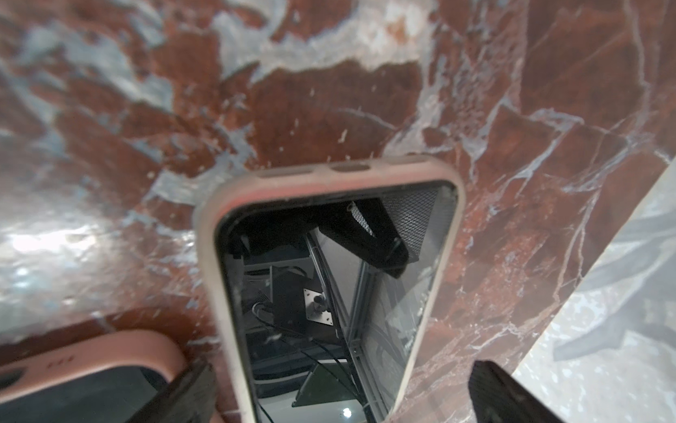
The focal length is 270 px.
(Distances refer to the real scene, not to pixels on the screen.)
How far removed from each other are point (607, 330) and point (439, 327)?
194 mm

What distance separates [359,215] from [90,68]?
0.068m

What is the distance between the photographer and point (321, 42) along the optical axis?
0.200 feet

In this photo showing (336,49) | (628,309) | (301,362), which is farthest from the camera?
(628,309)

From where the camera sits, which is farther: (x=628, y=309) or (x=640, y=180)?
(x=628, y=309)

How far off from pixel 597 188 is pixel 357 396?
0.153 m

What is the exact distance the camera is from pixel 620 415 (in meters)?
0.222

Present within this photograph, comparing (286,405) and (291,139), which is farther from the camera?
(286,405)

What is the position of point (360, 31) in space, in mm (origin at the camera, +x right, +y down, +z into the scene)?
(5, -38, 63)

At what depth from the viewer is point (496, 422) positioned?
81 mm

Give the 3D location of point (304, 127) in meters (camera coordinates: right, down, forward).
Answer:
(-0.008, -0.020, 0.069)

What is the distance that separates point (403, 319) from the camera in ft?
0.369

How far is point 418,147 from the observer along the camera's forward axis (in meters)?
0.084

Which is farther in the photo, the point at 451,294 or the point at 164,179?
the point at 451,294

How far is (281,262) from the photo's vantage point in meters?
0.087

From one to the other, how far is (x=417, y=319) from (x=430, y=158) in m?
0.065

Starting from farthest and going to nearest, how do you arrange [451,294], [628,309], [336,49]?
[628,309] > [451,294] > [336,49]

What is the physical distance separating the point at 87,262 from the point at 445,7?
10.5 cm

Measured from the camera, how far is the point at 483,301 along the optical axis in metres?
0.148

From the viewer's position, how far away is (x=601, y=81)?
95 millimetres

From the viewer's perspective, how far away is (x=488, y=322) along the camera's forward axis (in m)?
0.164

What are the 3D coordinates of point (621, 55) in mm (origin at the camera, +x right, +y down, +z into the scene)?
(96, -49, 92)

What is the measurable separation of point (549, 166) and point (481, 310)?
82 millimetres
